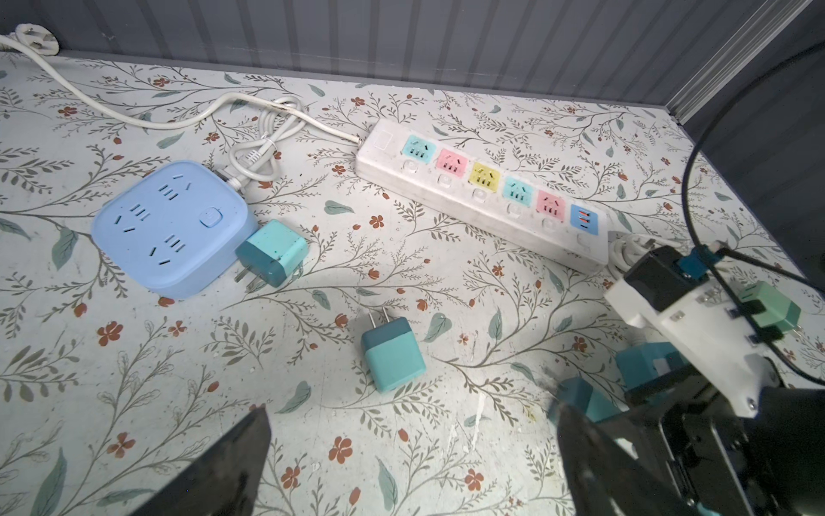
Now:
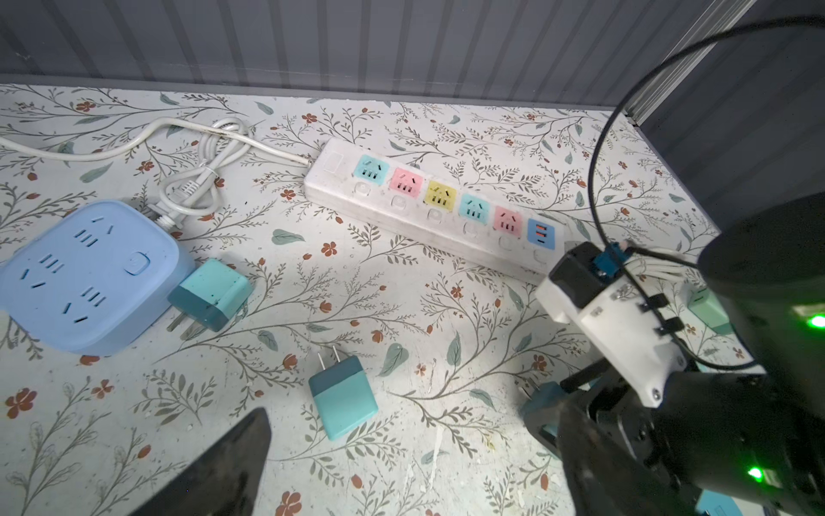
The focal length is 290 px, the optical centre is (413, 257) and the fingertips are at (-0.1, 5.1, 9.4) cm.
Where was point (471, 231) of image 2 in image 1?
[514, 212]
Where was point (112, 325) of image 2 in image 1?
[189, 270]
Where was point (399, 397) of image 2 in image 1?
[443, 362]
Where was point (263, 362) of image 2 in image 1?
[317, 319]
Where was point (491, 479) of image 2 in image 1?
[532, 448]
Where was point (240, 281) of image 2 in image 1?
[300, 242]
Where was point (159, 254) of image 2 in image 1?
[230, 210]
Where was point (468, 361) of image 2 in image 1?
[509, 336]
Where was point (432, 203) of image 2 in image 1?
[477, 183]
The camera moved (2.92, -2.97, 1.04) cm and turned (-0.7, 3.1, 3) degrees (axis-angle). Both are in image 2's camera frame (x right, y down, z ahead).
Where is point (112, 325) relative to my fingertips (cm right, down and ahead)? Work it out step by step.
In image 1: (189, 270)
Lens distortion: small
Without the rotation = (189, 270) rotated by (0.7, -3.1, -3) degrees = (164, 280)
Disparity in x = 164 − 112 = 52 px
Pixels from centre = 164 − 413 = -249 px
Depth = (focal length × move right − pixels from centre × move ahead) ÷ disparity = (290 × 2.92 − (-249) × 1.04) ÷ 52 = (846.8 − (-258.96)) ÷ 52 = 1105.76 ÷ 52 = 21.3 cm
Right of the camera ≈ -22.2 cm
Down from the camera ≈ 4.6 cm
From the fingertips = (right, down, depth) − fingertips = (-22.2, 4.6, 21.3) − (-0.1, 5.1, 9.4) = (-22.1, -0.5, 11.9) cm
Would the fingertips close on that exact spot? no
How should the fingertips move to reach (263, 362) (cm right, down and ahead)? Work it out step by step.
In image 1: (317, 319)
Lens distortion: small
Without the rotation = (317, 319) rotated by (0.7, -3.1, -3) degrees = (303, 322)
Disparity in x = 303 − 263 = 40 px
Pixels from centre = 303 − 413 = -110 px
Depth = (focal length × move right − pixels from centre × move ahead) ÷ disparity = (290 × 2.92 − (-110) × 1.04) ÷ 40 = (846.8 − (-114.4)) ÷ 40 = 961.2 ÷ 40 = 24.0 cm
Right of the camera ≈ -12.4 cm
Down from the camera ≈ 8.1 cm
From the fingertips = (right, down, depth) − fingertips = (-12.4, 8.1, 24.0) − (-0.1, 5.1, 9.4) = (-12.3, 3.0, 14.6) cm
Would the fingertips close on that exact spot? no
